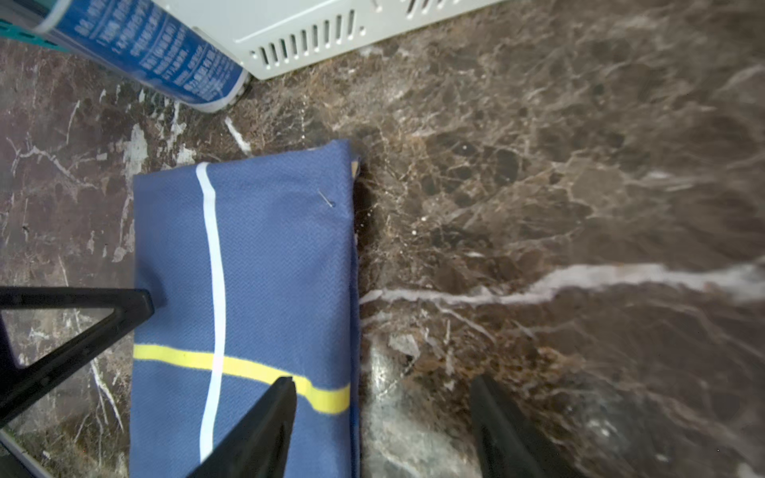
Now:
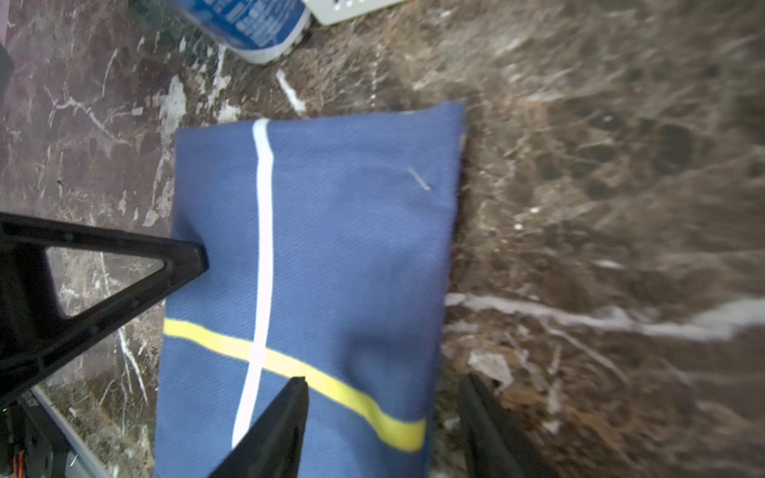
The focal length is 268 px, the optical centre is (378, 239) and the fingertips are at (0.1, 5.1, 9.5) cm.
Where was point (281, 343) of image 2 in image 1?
[236, 349]
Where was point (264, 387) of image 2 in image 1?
[225, 390]
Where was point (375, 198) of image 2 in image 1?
[295, 217]
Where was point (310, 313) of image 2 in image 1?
[258, 319]
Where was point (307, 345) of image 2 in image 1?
[257, 346]
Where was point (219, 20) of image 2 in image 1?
[168, 84]
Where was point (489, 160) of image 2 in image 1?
[390, 183]
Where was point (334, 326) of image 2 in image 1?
[276, 326]
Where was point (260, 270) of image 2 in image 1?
[214, 288]
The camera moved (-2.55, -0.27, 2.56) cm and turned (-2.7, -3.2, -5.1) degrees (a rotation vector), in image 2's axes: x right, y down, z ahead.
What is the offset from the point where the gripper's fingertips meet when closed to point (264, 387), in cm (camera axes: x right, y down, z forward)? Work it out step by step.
Same point in image 1: (225, 390)
Lens distortion: small
Corrected for the turn = (225, 390) rotated by (2.7, 3.2, 5.1) degrees = (236, 357)
Parallax in y = 357 - 387 = -30 px
Pixels from centre = 357 - 239 = 118 px
Depth = (focal length * move down - pixels from centre * move ahead) / parallax = (268 * (-0.27) - 118 * 2.56) / (-30) = (-72.36 - 302.08) / (-30) = -374.44 / (-30) = 12.5 cm
Right of the camera: about -5.3 cm
Down from the camera: about 6.4 cm
From the fingertips = (right, down, depth) - fingertips = (-5.3, 6.4, 12.5) - (0.1, 5.1, 9.5) = (-5.4, 1.3, 3.0) cm
Is that point where the fingertips would close? no
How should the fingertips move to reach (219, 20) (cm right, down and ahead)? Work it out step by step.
Same point in image 1: (168, 84)
Lens distortion: small
Corrected for the turn = (168, 84) rotated by (2.7, 3.2, 5.1) degrees = (200, 56)
Parallax in y = 56 - 20 = 36 px
Pixels from centre = 56 - 239 = -183 px
Depth = (focal length * move down - pixels from centre * move ahead) / parallax = (268 * (-0.27) - (-183) * 2.56) / 36 = (-72.36 - (-468.48)) / 36 = 396.12 / 36 = 11.0 cm
Right of the camera: about -6.6 cm
Down from the camera: about -8.4 cm
From the fingertips = (right, down, depth) - fingertips = (-6.6, -8.4, 11.0) - (0.1, 5.1, 9.5) = (-6.7, -13.5, 1.5) cm
Is that point where the fingertips would close? no
